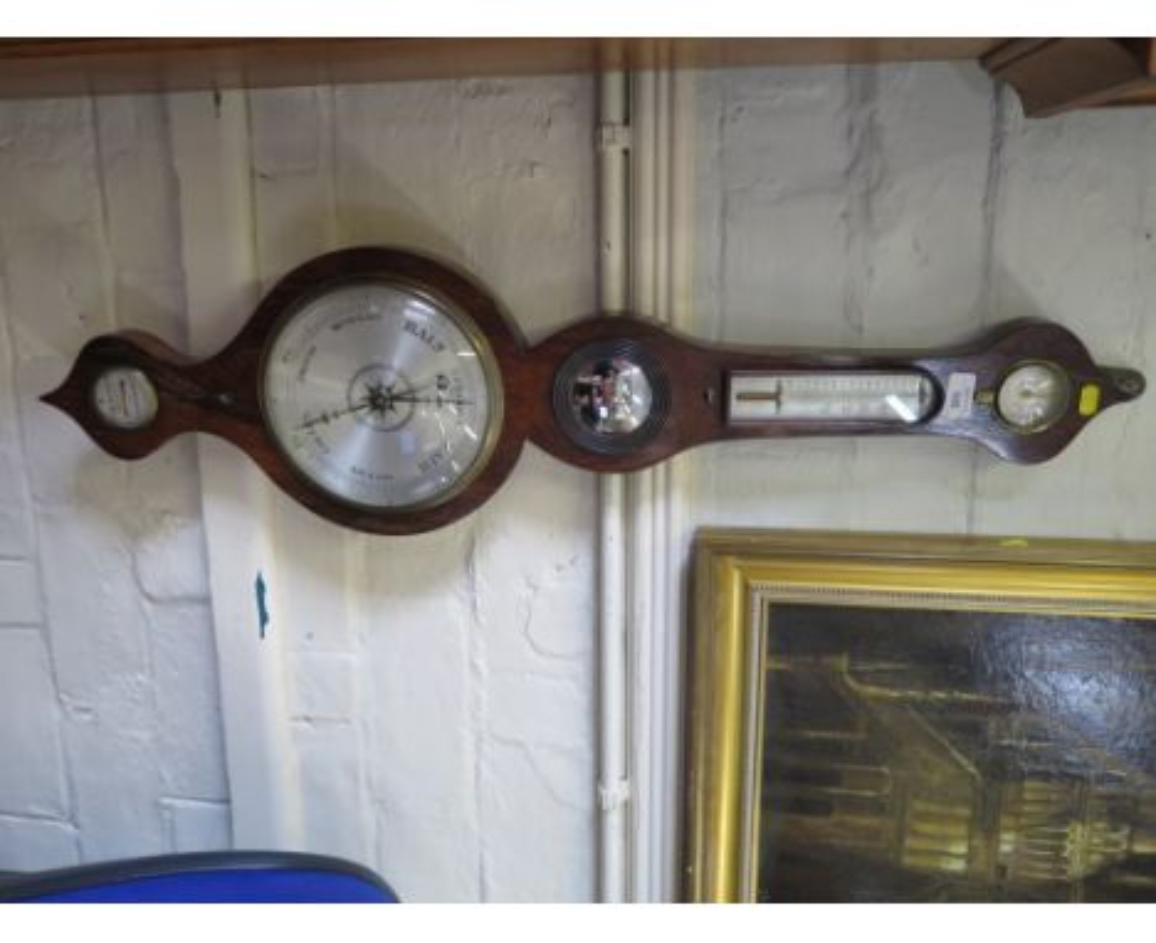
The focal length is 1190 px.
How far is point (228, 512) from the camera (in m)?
1.16
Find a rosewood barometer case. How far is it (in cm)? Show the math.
Pixel: (594, 396)
Endpoints: (45, 396), (1142, 388)
Span in the image = √((1142 − 45)² + (396 − 388)²) = 1097 px
Physical span ≈ 97.0 cm
Distance = focal length × physical span / span in the image = 1190 × 97.0 / 1097 = 105.2 cm
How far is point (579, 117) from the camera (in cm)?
105.1
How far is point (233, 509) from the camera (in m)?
1.16
